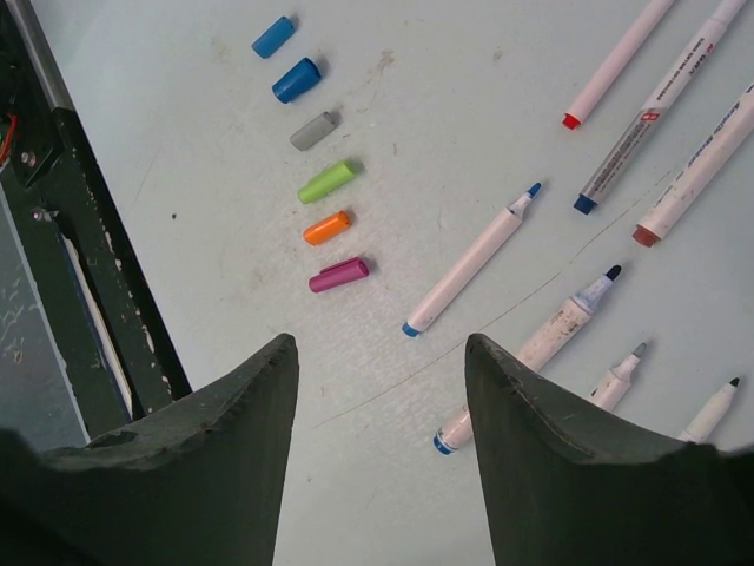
Where does the pen @ (688, 64) sit laterally compared with the fingertips? Measure in centimeters.
14.1 right
Where does the dark blue cap @ (299, 79) sit laterally compared with the fingertips? Measure in centimeters.
5.3 left
What's the forward offset of the pen @ (688, 64) from the fingertips along the tool axis? Measure in centimeters. Digits only.
14.3
Is the dark blue cap @ (299, 79) still farther away than 50 cm along the line the tool tip is pointing? Return a boolean.
false
